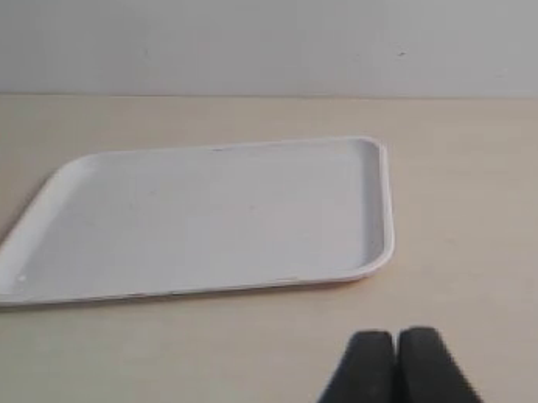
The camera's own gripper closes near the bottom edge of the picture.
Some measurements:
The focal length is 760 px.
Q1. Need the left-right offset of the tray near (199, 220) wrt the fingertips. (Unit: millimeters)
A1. It's 126 mm left.

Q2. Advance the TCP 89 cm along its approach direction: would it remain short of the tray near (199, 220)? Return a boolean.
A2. false

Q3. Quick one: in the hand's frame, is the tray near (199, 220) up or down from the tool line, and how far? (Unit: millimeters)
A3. The gripper should go 149 mm down.

